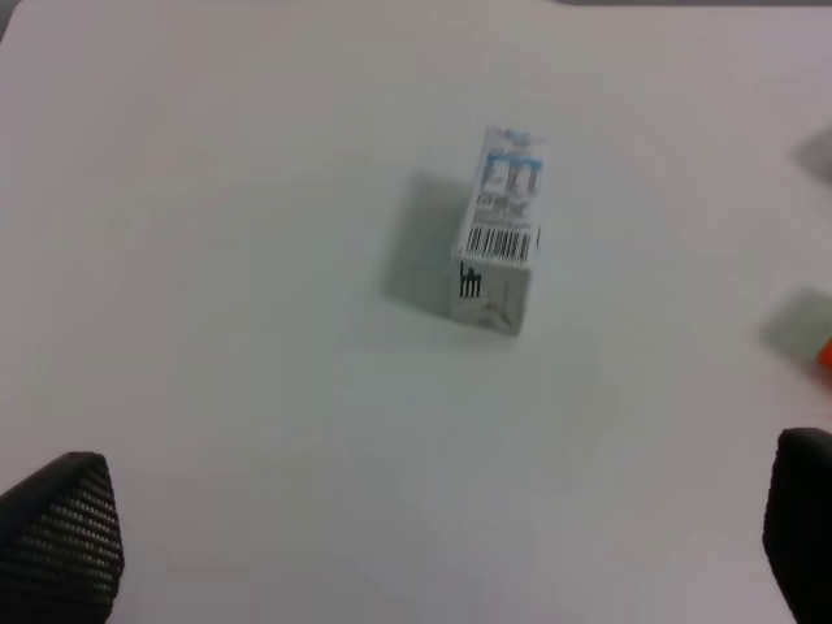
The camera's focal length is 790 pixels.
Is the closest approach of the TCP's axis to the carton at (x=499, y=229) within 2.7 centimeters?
No.
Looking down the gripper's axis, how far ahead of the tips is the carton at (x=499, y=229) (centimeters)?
29.4 centimeters.
